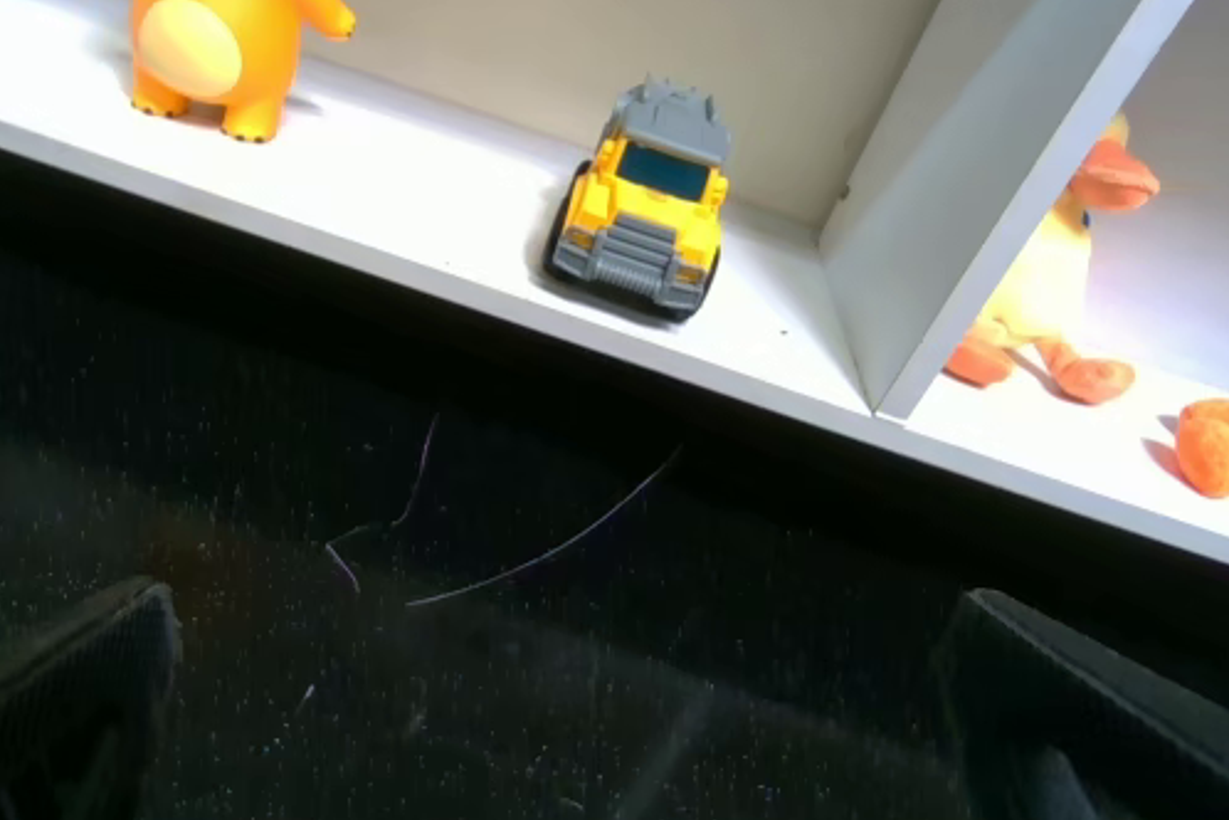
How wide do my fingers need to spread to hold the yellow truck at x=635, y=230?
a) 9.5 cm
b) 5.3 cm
b
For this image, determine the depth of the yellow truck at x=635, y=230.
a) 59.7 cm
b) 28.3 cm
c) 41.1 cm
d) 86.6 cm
b
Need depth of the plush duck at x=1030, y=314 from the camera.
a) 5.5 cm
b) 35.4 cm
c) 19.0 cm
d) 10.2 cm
b
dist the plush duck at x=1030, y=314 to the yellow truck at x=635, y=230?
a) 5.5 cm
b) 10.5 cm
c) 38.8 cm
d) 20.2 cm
d
